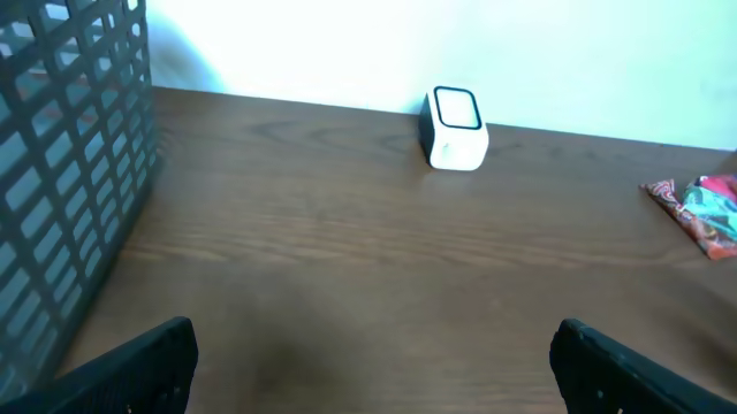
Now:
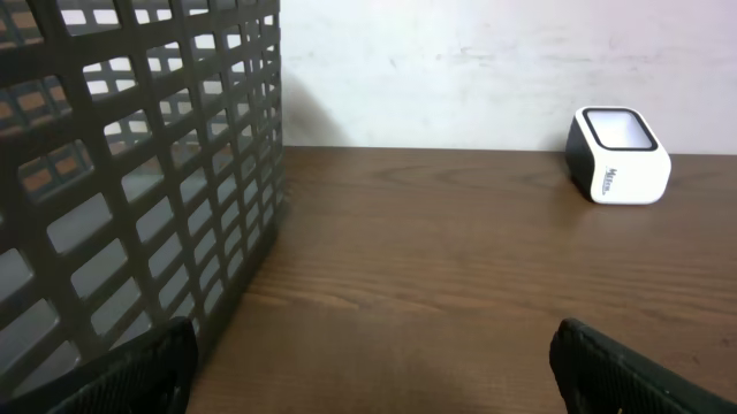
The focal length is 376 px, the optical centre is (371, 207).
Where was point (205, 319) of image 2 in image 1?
[86, 281]
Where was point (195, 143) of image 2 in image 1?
[66, 141]
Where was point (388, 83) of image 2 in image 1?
[265, 35]
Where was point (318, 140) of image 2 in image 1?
[192, 84]
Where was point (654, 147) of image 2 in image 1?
[479, 127]
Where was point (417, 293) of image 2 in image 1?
[280, 247]
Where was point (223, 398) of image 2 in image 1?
[110, 343]
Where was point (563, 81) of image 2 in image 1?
[423, 55]
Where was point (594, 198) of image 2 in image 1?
[433, 164]
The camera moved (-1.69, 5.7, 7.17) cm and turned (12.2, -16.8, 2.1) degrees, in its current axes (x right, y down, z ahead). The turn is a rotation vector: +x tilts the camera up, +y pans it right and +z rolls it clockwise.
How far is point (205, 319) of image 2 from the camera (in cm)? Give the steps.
In image 1: (86, 281)
Lens distortion: small
Corrected for the turn = (86, 281) rotated by (-12.2, 16.8, -2.1) degrees = (224, 358)
Parallax in y = 358 - 319 = 39 px
Pixels from centre = 358 - 207 = 151 px
Depth = (focal length * move down - pixels from centre * move ahead) / parallax = (376 * 5.7 - 151 * 7.17) / 39 = (2143.2 - 1082.67) / 39 = 1060.53 / 39 = 27.2 cm
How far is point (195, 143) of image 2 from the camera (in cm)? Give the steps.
In image 1: (66, 141)
Lens distortion: small
Corrected for the turn = (66, 141) rotated by (-12.2, 16.8, -2.1) degrees = (219, 234)
Parallax in y = 234 - 143 = 91 px
Pixels from centre = 234 - 207 = 27 px
Depth = (focal length * move down - pixels from centre * move ahead) / parallax = (376 * 5.7 - 27 * 7.17) / 91 = (2143.2 - 193.59) / 91 = 1949.61 / 91 = 21.4 cm
